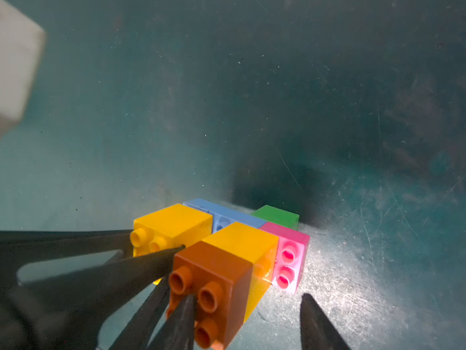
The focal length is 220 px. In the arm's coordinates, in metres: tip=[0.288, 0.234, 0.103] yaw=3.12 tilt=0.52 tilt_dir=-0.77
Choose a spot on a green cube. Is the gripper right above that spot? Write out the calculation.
Green cube: pixel (284, 216)
Spot straight below the gripper: (242, 309)
Gap right in the image ≈ 0.002 m
Gap up in the image ≈ 0.021 m
Image right, in the arm's axes = (cos(yaw), sin(yaw)) = (cos(3.12), sin(3.12)) = (-1.000, 0.022)
Image up, in the arm's axes = (-sin(yaw), cos(yaw)) = (-0.022, -1.000)
Move = gap right × image right + gap up × image up = 0.002 × (-1.000, 0.022) + 0.021 × (-0.022, -1.000) = (-0.002, -0.021) m
Target = tip + move = (0.288, 0.234) + (-0.002, -0.021) = (0.286, 0.213) m
Length of the move = √((-0.002)² + (-0.021)²) = 0.021 m
Lined up (within 0.02 m)? 0.021 ≥ 0.02, so no
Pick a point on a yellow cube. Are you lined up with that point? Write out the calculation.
Yellow cube: pixel (177, 225)
Spot straight below the gripper: (242, 309)
Gap right in the image ≈ -0.043 m
Gap up in the image ≈ 0.027 m
Image right, in the arm's axes = (cos(yaw), sin(yaw)) = (cos(3.12), sin(3.12)) = (-1.000, 0.022)
Image up, in the arm's axes = (-sin(yaw), cos(yaw)) = (-0.022, -1.000)
Move = gap right × image right + gap up × image up = -0.043 × (-1.000, 0.022) + 0.027 × (-0.022, -1.000) = (0.042, -0.028) m
Target = tip + move = (0.288, 0.234) + (0.042, -0.028) = (0.330, 0.206) m
Length of the move = √(0.042² + (-0.028)²) = 0.050 m
Lined up (within 0.02 m)? 0.050 ≥ 0.02, so no
